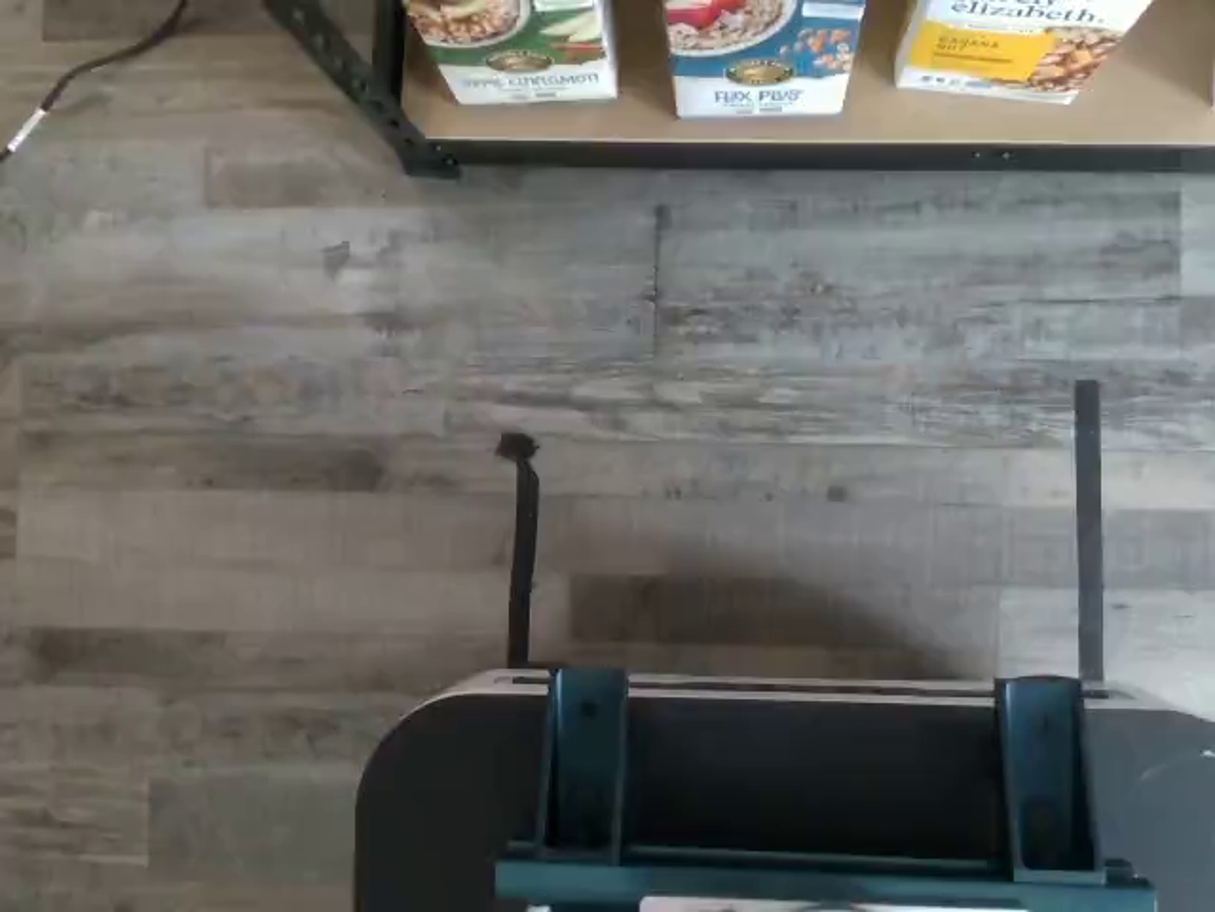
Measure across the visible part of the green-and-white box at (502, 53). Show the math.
Real size ≈ 13.2 cm
Edge pixels: (428, 53), (614, 53)
Apparent size = 614 − 428 = 186 px
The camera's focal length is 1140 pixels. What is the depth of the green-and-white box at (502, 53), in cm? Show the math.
Distance = focal length × real size / apparent size = 1140 × 13.2 / 186 = 80.9 cm
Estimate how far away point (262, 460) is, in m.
1.008
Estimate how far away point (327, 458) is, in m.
1.002
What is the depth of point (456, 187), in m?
1.000
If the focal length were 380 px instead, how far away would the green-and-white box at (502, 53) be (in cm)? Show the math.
Distance = focal length × real size / apparent size = 380 × 13.2 / 186 = 27.0 cm
